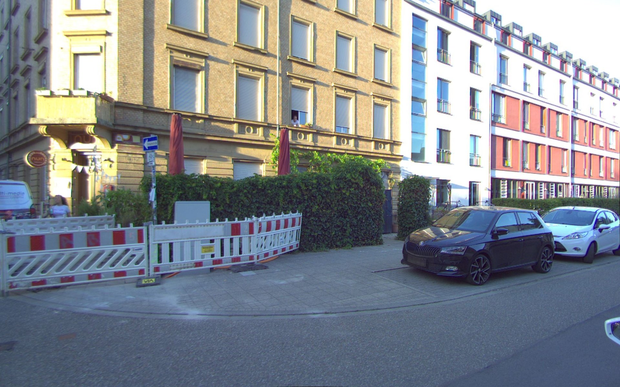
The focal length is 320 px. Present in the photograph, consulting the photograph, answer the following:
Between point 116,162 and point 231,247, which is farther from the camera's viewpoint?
point 116,162

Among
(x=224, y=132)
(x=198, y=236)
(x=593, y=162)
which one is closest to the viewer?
(x=198, y=236)

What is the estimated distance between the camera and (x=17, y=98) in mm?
17673

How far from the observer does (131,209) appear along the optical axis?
7.99 meters

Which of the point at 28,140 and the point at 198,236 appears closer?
the point at 198,236

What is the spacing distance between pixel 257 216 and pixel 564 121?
39.5 metres

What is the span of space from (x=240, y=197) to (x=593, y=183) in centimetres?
4624

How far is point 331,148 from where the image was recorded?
18.1 m

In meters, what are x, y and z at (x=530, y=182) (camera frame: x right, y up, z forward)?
(20.87, 1.27, 30.40)

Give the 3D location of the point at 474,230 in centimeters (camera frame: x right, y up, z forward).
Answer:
(337, -68, 661)

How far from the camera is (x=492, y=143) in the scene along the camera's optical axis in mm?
26790

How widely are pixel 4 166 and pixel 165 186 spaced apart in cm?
2134

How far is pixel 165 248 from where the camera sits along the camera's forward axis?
20.4 ft

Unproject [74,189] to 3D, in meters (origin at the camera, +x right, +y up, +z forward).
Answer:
(-9.71, 0.25, 12.98)

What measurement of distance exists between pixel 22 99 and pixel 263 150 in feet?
43.5

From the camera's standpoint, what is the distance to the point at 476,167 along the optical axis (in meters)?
25.4

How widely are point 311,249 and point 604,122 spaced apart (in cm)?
4880

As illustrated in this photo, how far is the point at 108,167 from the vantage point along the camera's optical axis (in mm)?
12747

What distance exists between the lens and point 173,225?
6.25m

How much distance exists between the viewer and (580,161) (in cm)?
3639

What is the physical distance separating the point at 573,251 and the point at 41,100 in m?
18.1

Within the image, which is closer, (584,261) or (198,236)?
(198,236)

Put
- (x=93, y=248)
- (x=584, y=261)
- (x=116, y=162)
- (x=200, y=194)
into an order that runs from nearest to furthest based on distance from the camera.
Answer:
(x=93, y=248) < (x=200, y=194) < (x=584, y=261) < (x=116, y=162)
